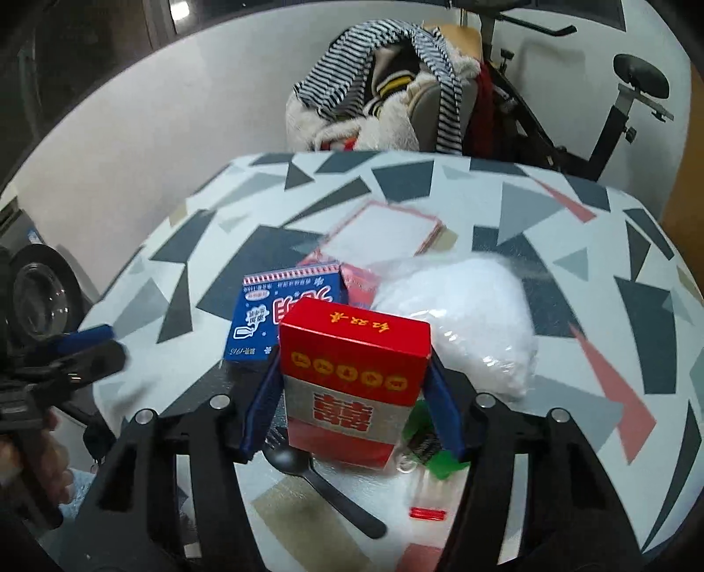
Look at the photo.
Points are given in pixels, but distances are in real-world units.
Give me the direct distance from the spot at pixel (313, 328) to the spot at pixel (197, 272). Answer: Around 11.1 inches
Give me the direct distance from the spot at pixel (579, 230) to the spot at pixel (491, 235). Answer: Around 5.4 inches
Give me the direct distance from the spot at pixel (406, 269) to the spot at pixel (209, 203). Answer: Around 16.6 inches
For this image, determine the depth of the spot at pixel (406, 269). Answer: Around 7.2 inches
Please tell me the depth of the spot at pixel (491, 235) as seen from the camera. Answer: Around 10.6 inches
Given 20 inches, is the spot at pixel (579, 230) nearer the camera than that? Yes or no? Answer: Yes
What's the depth of the spot at pixel (209, 203) in this frame? Answer: Around 17.4 inches
whether the spot at pixel (197, 272) is farther from the viewer than the spot at pixel (313, 328)
Yes or no? Answer: Yes
